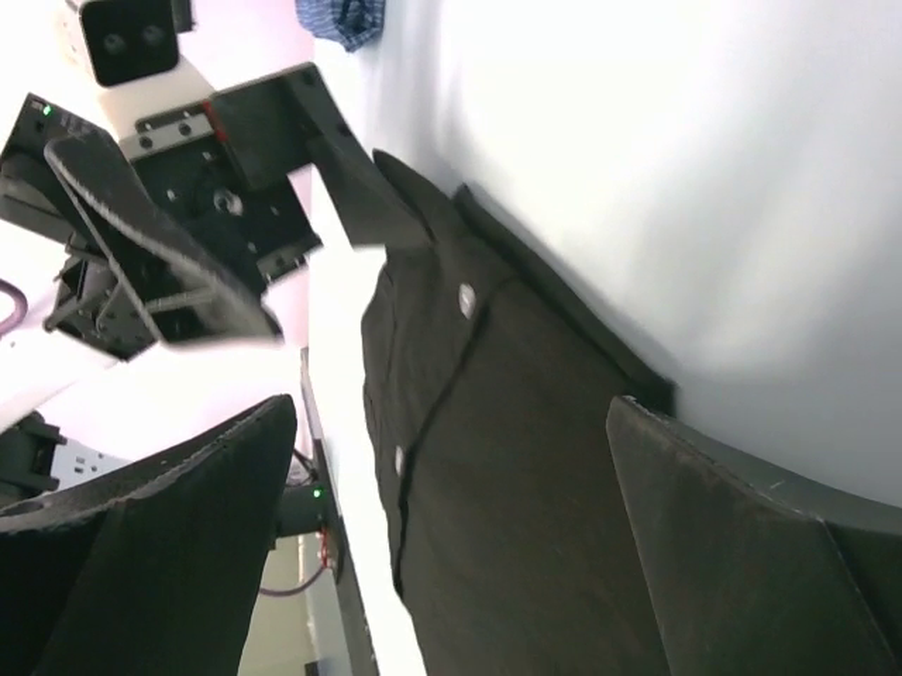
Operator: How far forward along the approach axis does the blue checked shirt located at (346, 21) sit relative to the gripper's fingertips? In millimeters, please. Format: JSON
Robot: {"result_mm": 325}
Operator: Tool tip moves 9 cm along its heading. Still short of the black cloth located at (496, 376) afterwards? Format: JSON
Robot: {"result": false}
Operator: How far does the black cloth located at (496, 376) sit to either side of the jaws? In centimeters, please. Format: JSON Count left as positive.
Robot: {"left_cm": -1.9}
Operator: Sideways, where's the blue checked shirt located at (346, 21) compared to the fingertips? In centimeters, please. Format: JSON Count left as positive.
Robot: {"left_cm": 7.3}
